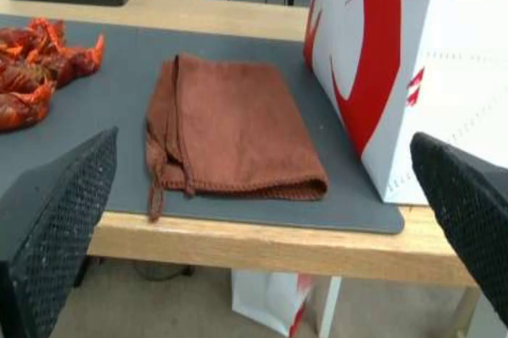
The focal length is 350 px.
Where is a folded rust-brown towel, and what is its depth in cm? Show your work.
Location: (229, 126)
Opposite edges: (144, 140), (303, 120)
Apparent size = √((303 − 144)² + (140 − 120)²) = 160 px
True size ≈ 16.5 cm
Depth = focal length × true size / apparent size = 350 × 16.5 / 160 = 36.1 cm
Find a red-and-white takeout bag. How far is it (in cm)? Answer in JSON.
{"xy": [457, 22], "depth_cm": 24.9}
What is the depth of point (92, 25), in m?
0.642
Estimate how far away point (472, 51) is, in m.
0.258
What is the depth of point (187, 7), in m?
0.833
